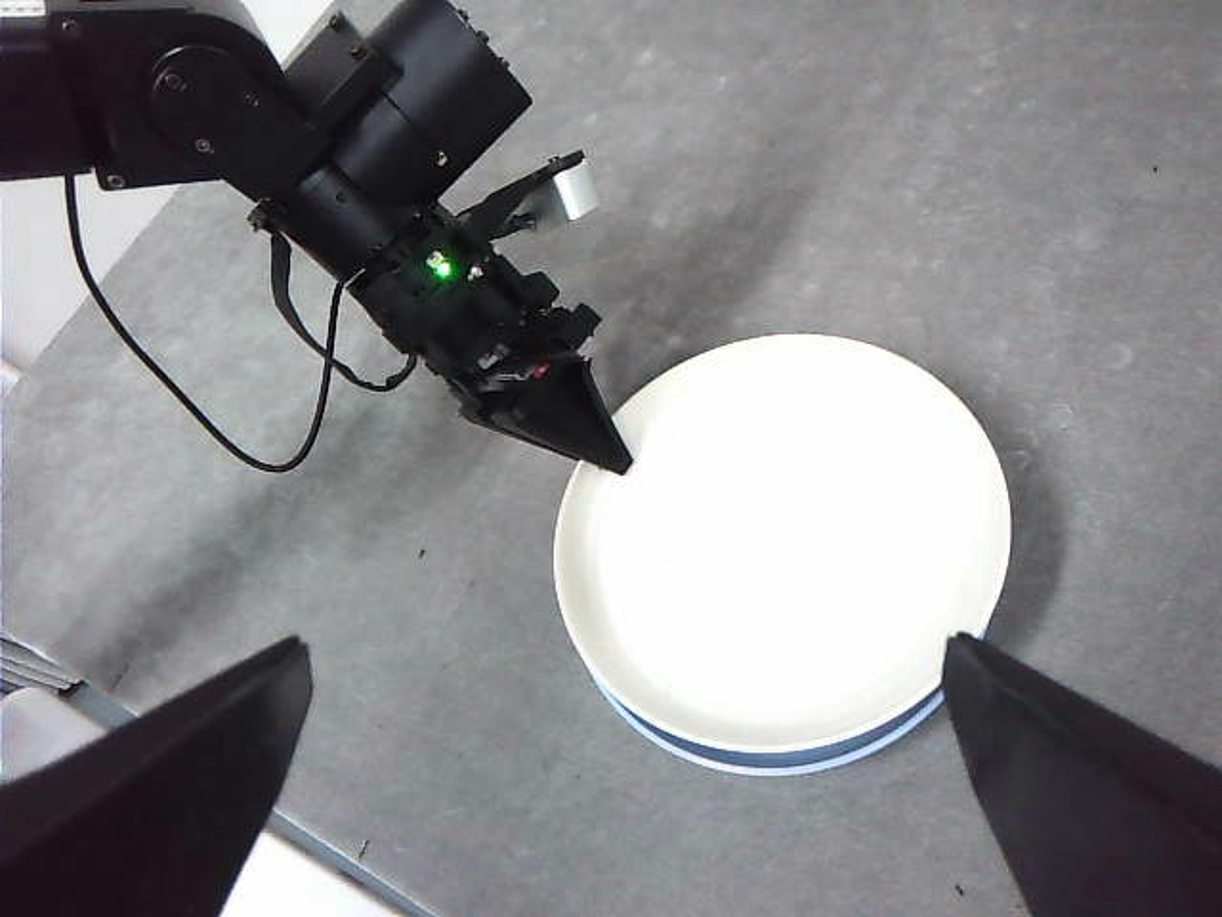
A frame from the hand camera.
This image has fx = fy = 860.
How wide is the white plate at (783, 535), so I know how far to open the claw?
approx. 0.207 m
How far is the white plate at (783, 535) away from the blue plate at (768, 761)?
approx. 0.104 m
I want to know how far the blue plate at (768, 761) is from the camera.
approx. 0.357 m
